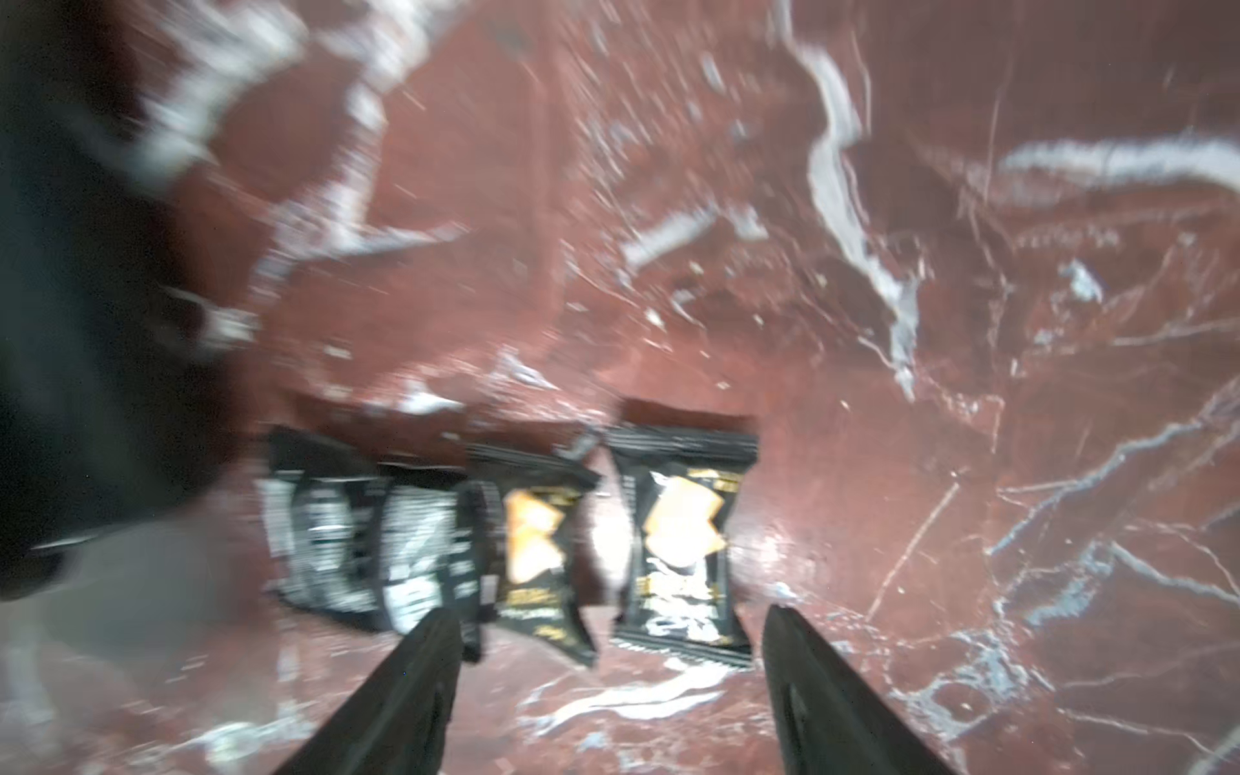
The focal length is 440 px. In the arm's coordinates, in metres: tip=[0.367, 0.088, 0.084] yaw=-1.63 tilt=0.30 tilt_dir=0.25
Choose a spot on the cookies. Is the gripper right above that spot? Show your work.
Cookies: pixel (682, 537)
Where the gripper would land: (629, 497)
Offset right in the image ≈ 0.020 m
Offset up in the image ≈ -0.012 m
Image right, in the arm's axes = (cos(yaw), sin(yaw)) = (cos(-1.63), sin(-1.63)) = (-0.059, -0.998)
Image up, in the arm's axes = (-sin(yaw), cos(yaw)) = (0.998, -0.059)
Move = offset right × image right + offset up × image up = 0.020 × (-0.059, -0.998) + (-0.012) × (0.998, -0.059) = (-0.013, -0.019) m
Goal = tip + move = (0.367, 0.088) + (-0.013, -0.019) = (0.354, 0.069) m
Distance to move = √((-0.013)² + (-0.019)²) = 0.023 m
Lined up (within 0.02 m)? 0.023 ≥ 0.02, so no
